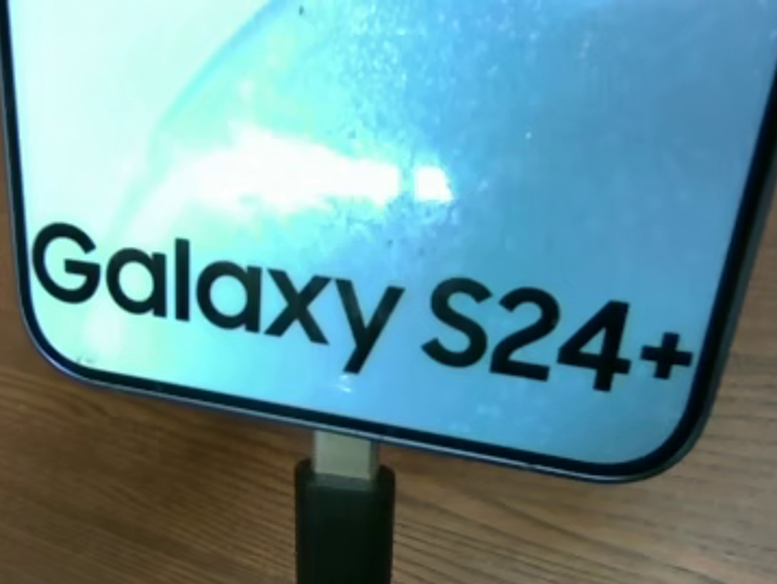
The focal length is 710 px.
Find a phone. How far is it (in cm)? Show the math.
Pixel: (389, 213)
Opposite edges: (16, 239), (756, 239)
Apparent size = 756 − 16 = 740 px
Real size ≈ 7.7 cm
Distance = focal length × real size / apparent size = 710 × 7.7 / 740 = 7.4 cm
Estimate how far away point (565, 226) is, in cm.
6.8
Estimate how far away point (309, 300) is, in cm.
7.5
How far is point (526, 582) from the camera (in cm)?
33.3
